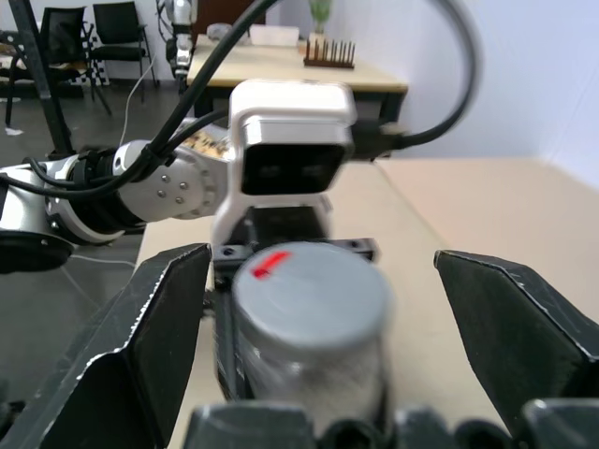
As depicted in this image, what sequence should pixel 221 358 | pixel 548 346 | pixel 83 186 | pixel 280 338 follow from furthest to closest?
pixel 83 186, pixel 221 358, pixel 280 338, pixel 548 346

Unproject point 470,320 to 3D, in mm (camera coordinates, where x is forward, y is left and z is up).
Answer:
(87, -41, -23)

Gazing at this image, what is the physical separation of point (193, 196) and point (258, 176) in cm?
11.0

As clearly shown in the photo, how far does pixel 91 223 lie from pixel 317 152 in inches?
7.86

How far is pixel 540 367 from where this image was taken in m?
0.065

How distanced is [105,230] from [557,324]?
0.285m

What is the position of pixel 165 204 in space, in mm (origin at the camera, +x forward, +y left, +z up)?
(258, 89, 13)

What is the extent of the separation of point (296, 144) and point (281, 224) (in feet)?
0.154

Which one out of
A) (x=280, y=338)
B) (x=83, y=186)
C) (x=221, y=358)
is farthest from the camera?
(x=83, y=186)

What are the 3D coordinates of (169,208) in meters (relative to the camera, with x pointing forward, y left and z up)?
(0.261, 0.087, 0.011)

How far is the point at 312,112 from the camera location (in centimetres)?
14.5

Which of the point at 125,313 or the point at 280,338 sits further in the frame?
the point at 280,338

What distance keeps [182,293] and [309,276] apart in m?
0.043

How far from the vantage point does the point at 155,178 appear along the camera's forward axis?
0.245 metres

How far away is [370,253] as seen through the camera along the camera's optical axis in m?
0.177

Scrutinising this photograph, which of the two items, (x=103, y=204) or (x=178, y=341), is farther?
(x=103, y=204)

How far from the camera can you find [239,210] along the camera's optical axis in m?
0.181

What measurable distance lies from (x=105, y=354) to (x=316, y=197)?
0.137 meters

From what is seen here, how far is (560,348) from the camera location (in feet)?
0.199

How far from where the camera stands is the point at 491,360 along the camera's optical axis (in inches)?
3.08

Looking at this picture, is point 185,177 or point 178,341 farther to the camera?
point 185,177

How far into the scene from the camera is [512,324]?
7.2cm

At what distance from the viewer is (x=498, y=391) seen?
76mm
